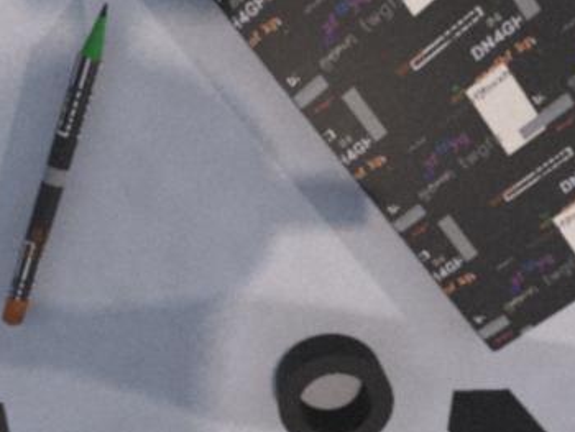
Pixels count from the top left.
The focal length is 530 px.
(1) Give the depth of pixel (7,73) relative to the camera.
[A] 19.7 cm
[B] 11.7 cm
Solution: A
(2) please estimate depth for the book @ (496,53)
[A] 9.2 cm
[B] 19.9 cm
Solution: B
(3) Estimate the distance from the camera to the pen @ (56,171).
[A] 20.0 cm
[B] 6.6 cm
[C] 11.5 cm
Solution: A
